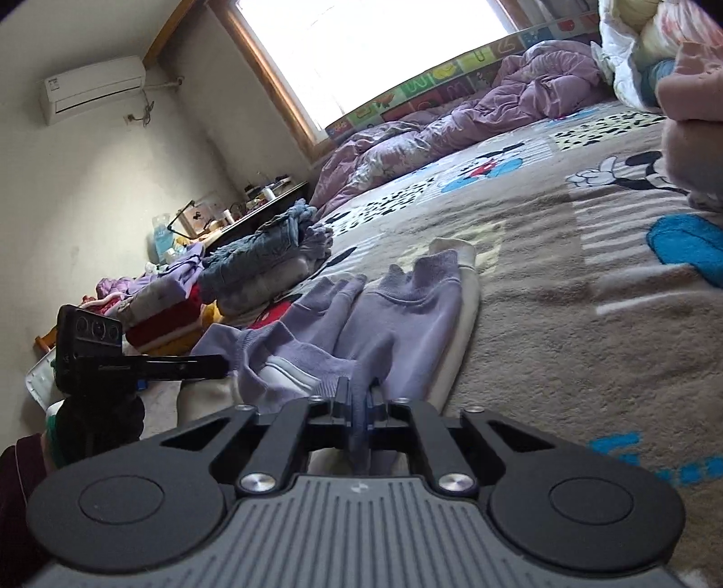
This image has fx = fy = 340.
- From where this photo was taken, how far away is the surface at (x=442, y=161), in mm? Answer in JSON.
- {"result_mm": 1105}
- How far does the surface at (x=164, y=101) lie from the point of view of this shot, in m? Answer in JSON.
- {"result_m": 1.934}
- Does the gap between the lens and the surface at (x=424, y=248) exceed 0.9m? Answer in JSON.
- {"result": false}
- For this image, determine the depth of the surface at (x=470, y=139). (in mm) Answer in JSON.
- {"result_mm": 1152}
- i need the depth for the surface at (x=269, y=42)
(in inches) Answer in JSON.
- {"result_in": 63.7}
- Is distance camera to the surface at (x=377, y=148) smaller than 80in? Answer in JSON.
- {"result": true}
